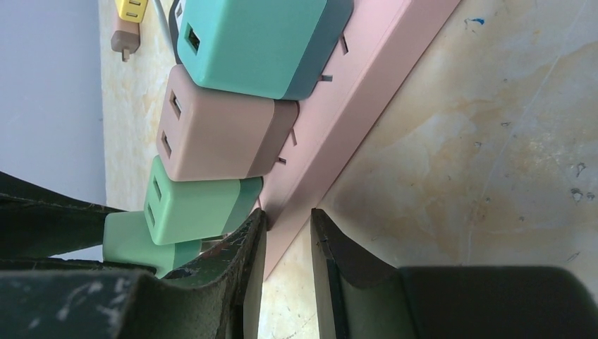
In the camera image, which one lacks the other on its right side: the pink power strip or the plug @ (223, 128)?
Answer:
the pink power strip
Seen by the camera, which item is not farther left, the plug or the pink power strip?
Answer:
the pink power strip
